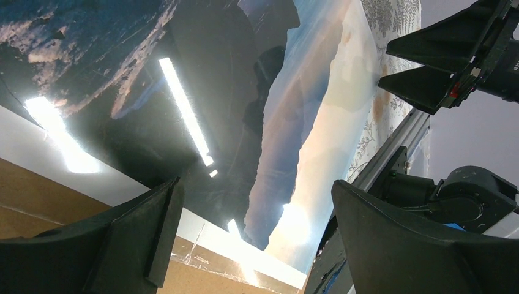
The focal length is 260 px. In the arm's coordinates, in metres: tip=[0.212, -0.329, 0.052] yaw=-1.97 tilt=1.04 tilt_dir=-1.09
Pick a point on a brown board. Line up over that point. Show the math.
Brown board: pixel (31, 190)
Spot straight below the gripper: (215, 172)
Offset right in the picture ≈ -0.092 m
Offset up in the picture ≈ 0.008 m, ignoring height (the point only appears below the landing spot because of the viewpoint)
Picture right, in the arm's axes = (cos(yaw), sin(yaw)) = (cos(-1.97), sin(-1.97)) = (-0.389, -0.921)
Picture up, in the arm's axes = (-sin(yaw), cos(yaw)) = (0.921, -0.389)
Move = offset right · picture right + offset up · picture up = -0.092 · (-0.389, -0.921) + 0.008 · (0.921, -0.389) = (0.043, 0.082) m
New position = tip + move = (0.212, -0.329) + (0.043, 0.082) = (0.255, -0.247) m
Distance to move = √(0.043² + 0.082²) = 0.093 m
Lined up already (within 0.02 m)? 0.093 ≥ 0.02, so no
